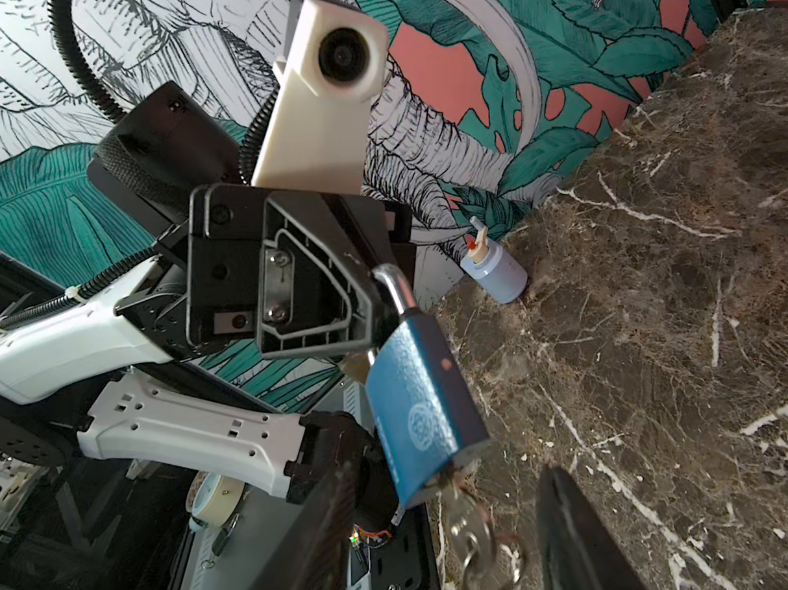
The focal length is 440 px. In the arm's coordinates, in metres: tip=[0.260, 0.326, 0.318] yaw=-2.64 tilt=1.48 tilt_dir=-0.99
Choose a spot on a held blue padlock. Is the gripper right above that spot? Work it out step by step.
Held blue padlock: at (422, 410)
Spot straight below the gripper: below the picture
Error right in the picture ~ -0.002 m
Error up in the picture ~ 0.019 m
Picture right, in the arm's axes = (cos(yaw), sin(yaw)) = (cos(-2.64), sin(-2.64)) = (-0.877, -0.481)
Picture up, in the arm's axes = (-sin(yaw), cos(yaw)) = (0.481, -0.877)
Move = error right * picture right + error up * picture up = -0.002 * (-0.877, -0.481) + 0.019 * (0.481, -0.877) = (0.011, -0.016) m
Target = tip + move = (0.260, 0.326) + (0.011, -0.016) = (0.271, 0.310) m
Distance to move = sqrt(0.011**2 + (-0.016)**2) = 0.019 m
Lined up (within 0.02 m)? 0.019 < 0.02, so yes
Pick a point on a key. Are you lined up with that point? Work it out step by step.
Key: at (460, 513)
Spot straight below the gripper: below the picture
Error right in the picture ~ -0.222 m
Error up in the picture ~ 0.182 m
Picture right, in the arm's axes = (cos(yaw), sin(yaw)) = (cos(-2.64), sin(-2.64)) = (-0.877, -0.481)
Picture up, in the arm's axes = (-sin(yaw), cos(yaw)) = (0.481, -0.877)
Move = error right * picture right + error up * picture up = -0.222 * (-0.877, -0.481) + 0.182 * (0.481, -0.877) = (0.282, -0.053) m
Target = tip + move = (0.260, 0.326) + (0.282, -0.053) = (0.542, 0.273) m
Distance to move = sqrt(0.282**2 + (-0.053)**2) = 0.287 m
Lined up (within 0.02 m)? 0.287 >= 0.02, so no
